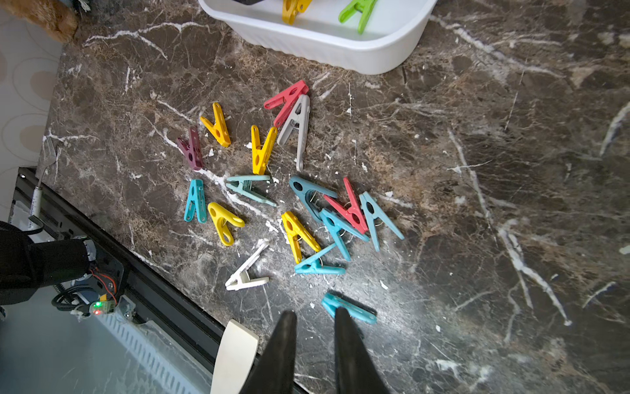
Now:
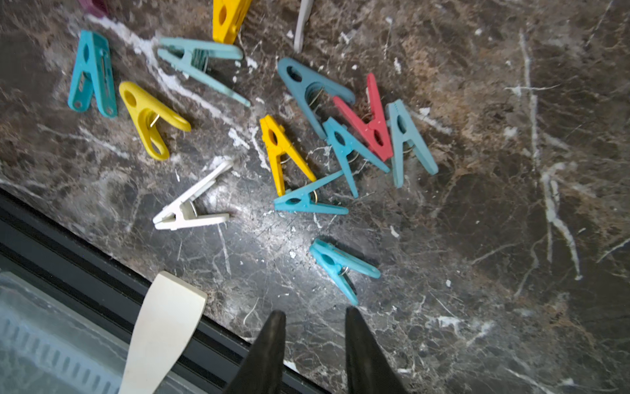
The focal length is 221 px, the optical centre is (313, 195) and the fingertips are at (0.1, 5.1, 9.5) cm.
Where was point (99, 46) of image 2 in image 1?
[198, 185]
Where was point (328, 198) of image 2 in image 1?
[332, 261]
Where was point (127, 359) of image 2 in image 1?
[211, 385]
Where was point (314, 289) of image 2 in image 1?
[330, 333]
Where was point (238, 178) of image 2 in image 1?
[273, 252]
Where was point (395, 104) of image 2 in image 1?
[363, 195]
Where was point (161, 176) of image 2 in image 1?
[230, 254]
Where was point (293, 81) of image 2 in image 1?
[297, 190]
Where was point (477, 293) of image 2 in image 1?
[467, 337]
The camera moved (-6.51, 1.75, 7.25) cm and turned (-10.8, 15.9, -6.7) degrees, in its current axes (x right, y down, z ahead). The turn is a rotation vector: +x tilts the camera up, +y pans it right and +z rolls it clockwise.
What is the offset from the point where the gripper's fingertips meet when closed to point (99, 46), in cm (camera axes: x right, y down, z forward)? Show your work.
Same point in image 1: (198, 185)
Lens distortion: small, but non-square pixels can throw off triangulation
Depth by eye: about 16.4 cm
Right of the camera: about -16.0 cm
Down from the camera: about -10.4 cm
From the fingertips = (right, down, depth) - fingertips = (-16.0, -10.4, 16.4) - (0.1, 5.1, 9.5) = (-16.1, -15.5, 6.9) cm
Between the fingers? no
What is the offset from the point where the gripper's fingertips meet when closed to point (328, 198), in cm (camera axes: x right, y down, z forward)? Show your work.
Same point in image 1: (332, 261)
Lens distortion: small
Corrected for the turn = (332, 261) rotated by (10.8, -15.9, 6.7) degrees = (265, 216)
Disparity in x = 265 - 328 = -63 px
Pixels from centre = 265 - 313 = -48 px
Depth = (focal length * move right - pixels from centre * move ahead) / disparity = (221 * (-6.51) - (-48) * 7.25) / (-63) = (-1438.71 - (-348)) / (-63) = -1090.71 / (-63) = 17.3 cm
Right of the camera = (x - centre x) * depth / focal length = (328 - 313) * 17.3 / 221 = 1.2 cm
Down from the camera = (y - centre y) * depth / focal length = (198 - 195) * 17.3 / 221 = 0.2 cm
From the fingertips = (right, down, depth) - fingertips = (1.2, 0.2, 17.3) - (0.1, 5.1, 9.5) = (1.1, -4.9, 7.8) cm
Between the fingers? no
